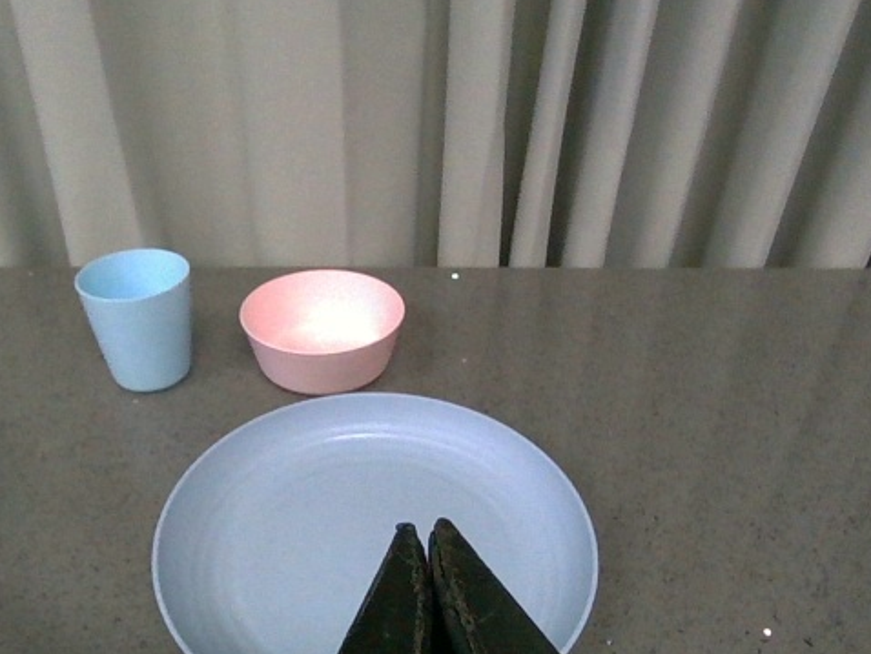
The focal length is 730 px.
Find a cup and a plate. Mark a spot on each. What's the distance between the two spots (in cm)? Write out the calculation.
Cup: at (132, 328), depth ~ 47.7 cm
Plate: at (274, 534), depth ~ 39.2 cm
Difference across the image ~ 15.7 cm
Depth difference = 47.7 - 39.2 = 8.5 cm
Total distance = sqrt(difference across the image**2 + depth difference**2) = sqrt(15.7**2 + 8.5**2) = 17.9 cm
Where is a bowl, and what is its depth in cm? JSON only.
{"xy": [321, 328], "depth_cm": 57.5}
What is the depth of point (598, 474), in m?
0.444
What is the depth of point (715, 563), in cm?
38.6
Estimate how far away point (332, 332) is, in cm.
57.3
